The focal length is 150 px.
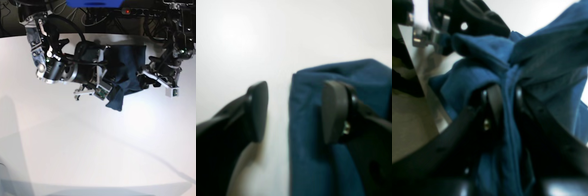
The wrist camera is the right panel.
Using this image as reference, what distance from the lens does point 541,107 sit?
0.082 m

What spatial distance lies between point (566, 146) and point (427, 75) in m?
0.237

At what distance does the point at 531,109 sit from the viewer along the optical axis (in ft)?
0.263

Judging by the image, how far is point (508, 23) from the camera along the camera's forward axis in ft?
0.780

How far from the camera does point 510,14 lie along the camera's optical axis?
0.789 feet

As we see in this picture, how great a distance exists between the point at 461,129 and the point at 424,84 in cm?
19.8

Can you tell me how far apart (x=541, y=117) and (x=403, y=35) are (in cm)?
29.0

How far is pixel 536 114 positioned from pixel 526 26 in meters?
0.200

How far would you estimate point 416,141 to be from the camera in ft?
3.494

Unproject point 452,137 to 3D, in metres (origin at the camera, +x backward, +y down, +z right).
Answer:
(-0.066, 0.017, -0.016)

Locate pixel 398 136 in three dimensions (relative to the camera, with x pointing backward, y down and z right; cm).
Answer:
(-109.4, 26.6, -61.9)

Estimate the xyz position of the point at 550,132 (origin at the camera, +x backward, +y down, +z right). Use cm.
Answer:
(-6.3, 1.5, 2.7)

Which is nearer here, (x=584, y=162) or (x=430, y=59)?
(x=584, y=162)

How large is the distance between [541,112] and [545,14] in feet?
0.702

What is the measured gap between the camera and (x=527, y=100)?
88 millimetres

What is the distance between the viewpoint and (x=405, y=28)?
0.900 feet

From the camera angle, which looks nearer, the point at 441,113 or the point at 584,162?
the point at 584,162

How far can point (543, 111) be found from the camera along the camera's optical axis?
3.11 inches

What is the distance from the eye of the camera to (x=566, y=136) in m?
0.061
